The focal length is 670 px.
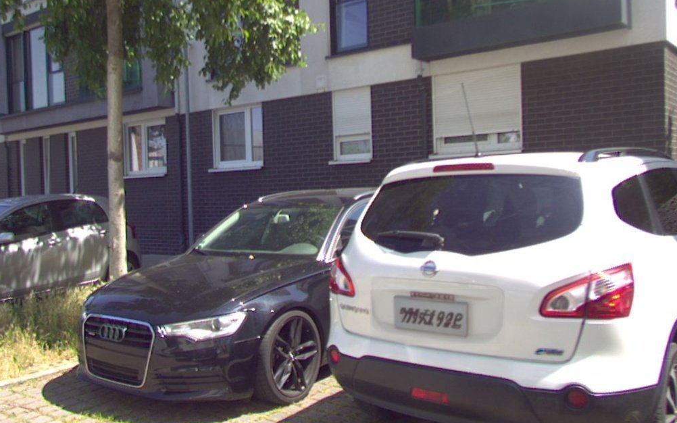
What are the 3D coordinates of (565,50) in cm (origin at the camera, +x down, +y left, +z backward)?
(-215, -306, -975)

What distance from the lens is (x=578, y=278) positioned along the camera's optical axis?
308cm

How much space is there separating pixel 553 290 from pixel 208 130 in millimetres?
11491

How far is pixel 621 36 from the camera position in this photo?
9353 millimetres

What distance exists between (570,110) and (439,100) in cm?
198

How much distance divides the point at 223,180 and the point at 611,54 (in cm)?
736

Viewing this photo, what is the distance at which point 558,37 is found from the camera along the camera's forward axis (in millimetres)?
9760

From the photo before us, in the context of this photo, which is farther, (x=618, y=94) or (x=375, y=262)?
(x=618, y=94)

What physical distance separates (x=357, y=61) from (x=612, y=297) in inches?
356

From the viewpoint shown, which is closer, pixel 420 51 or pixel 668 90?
pixel 668 90

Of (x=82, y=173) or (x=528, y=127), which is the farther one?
(x=82, y=173)

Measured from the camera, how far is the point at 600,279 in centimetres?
310

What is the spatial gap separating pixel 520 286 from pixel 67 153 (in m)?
16.0

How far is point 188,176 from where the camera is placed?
1376 cm

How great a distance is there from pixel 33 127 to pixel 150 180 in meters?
4.30

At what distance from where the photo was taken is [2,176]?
18761mm

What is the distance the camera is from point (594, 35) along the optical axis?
9.58m

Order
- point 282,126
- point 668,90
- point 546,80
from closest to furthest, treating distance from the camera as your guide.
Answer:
point 668,90
point 546,80
point 282,126

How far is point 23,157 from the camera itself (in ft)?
60.2

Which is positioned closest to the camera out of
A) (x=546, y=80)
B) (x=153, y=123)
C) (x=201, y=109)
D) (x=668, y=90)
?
(x=668, y=90)

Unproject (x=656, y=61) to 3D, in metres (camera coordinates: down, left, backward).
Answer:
(-1.86, -3.99, -9.21)

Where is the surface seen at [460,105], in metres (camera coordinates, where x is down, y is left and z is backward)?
(-1.60, -1.84, -10.73)

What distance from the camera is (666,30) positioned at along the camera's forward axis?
909 centimetres
